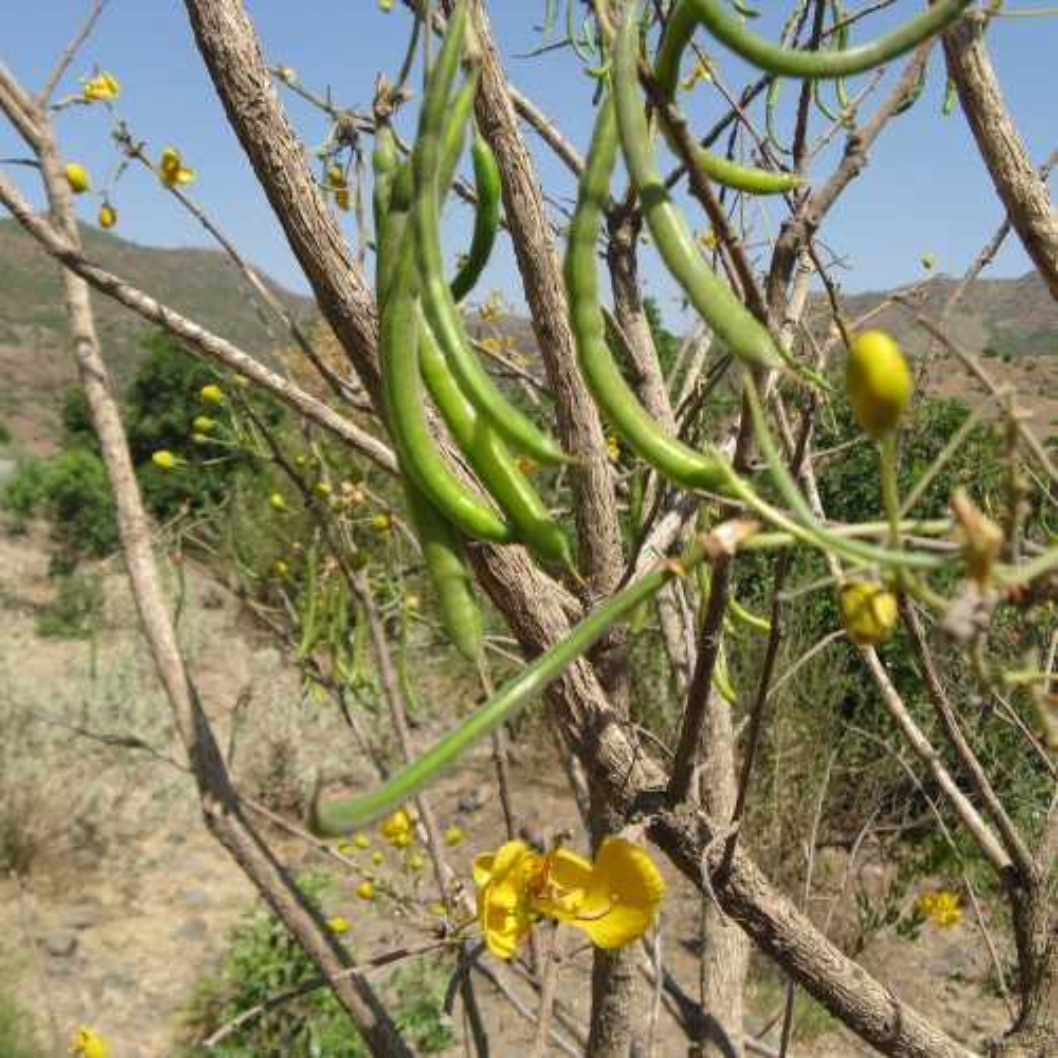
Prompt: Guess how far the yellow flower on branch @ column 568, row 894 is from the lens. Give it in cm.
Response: It's roughly 42.5 cm from the lens.

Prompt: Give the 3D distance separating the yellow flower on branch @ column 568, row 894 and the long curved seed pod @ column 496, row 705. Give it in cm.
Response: Straight line: 15.0 cm.

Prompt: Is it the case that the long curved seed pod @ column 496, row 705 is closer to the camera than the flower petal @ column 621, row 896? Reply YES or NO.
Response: YES

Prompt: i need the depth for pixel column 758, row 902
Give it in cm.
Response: Somewhere near 43.0 cm.

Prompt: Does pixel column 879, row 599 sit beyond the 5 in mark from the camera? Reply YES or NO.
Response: YES

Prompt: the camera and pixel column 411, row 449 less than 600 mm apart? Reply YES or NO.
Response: YES

